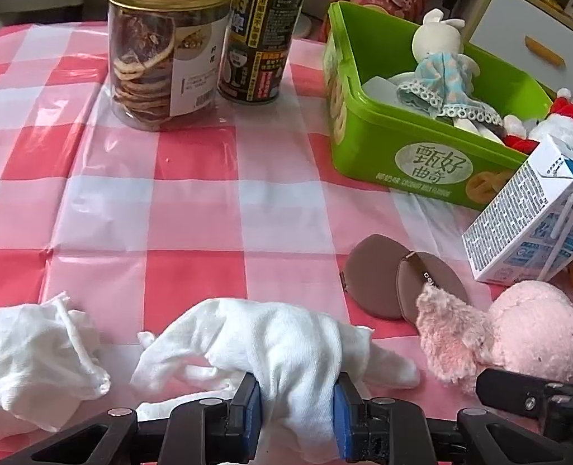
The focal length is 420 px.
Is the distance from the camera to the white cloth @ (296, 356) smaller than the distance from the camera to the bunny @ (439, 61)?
yes

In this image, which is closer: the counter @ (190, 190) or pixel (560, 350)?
pixel (560, 350)

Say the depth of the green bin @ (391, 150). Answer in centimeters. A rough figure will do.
27 centimeters

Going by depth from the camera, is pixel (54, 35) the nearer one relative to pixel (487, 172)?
no

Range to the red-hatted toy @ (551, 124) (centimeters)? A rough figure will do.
30 centimeters

